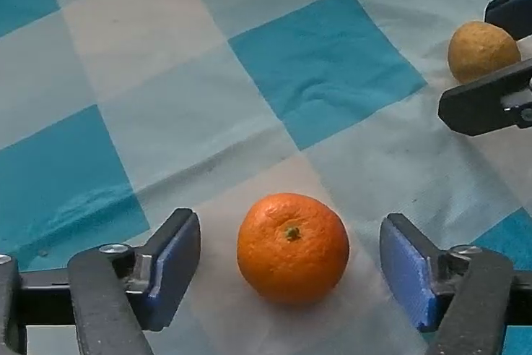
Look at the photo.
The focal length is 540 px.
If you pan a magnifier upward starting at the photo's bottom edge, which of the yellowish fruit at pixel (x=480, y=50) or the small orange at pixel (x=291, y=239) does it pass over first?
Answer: The small orange
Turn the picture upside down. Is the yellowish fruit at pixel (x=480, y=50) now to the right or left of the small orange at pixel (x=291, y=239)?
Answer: Left
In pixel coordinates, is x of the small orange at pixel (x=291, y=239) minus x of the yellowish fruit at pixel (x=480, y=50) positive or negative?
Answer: Negative
